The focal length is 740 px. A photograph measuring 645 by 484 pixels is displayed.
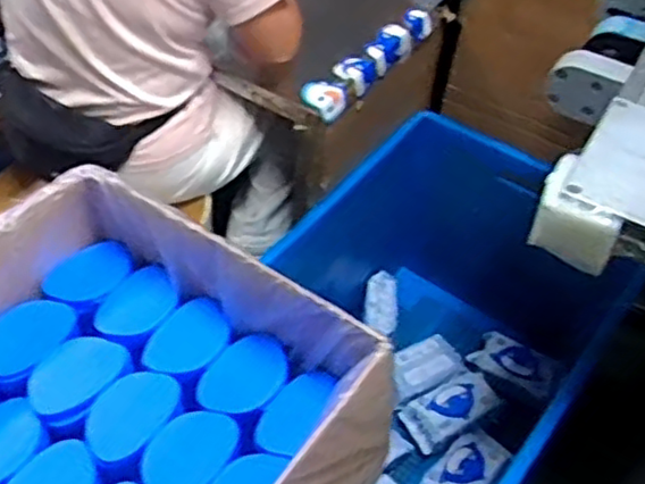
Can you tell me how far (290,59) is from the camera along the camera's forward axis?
1169mm

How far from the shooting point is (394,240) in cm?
175.1

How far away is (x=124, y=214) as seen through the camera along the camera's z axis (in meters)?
0.75

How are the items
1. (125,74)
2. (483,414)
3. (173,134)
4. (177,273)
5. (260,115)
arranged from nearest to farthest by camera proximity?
(177,273), (125,74), (173,134), (260,115), (483,414)

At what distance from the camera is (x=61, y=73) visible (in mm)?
1129

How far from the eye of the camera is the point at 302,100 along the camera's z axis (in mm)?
1204

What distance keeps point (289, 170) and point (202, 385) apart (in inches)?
30.67

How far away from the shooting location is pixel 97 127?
1125 millimetres

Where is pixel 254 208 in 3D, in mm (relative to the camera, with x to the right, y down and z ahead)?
(-135, -67, 1480)

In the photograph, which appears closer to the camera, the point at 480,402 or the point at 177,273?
the point at 177,273

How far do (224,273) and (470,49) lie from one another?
88.9 cm

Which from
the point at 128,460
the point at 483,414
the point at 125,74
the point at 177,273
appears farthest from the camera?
the point at 483,414

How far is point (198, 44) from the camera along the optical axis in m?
1.13

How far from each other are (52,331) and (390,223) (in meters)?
1.07

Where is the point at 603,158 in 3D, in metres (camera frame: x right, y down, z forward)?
(0.279, -0.083, 0.745)

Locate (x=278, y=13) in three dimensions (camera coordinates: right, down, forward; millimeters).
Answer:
(-66, -345, 1118)

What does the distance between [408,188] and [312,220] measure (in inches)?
9.95

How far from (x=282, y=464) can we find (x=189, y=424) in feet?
0.31

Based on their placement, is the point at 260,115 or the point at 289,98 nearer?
the point at 289,98

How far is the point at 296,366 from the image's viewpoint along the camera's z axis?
27.76 inches

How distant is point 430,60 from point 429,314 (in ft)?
2.15

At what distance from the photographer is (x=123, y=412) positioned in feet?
2.25
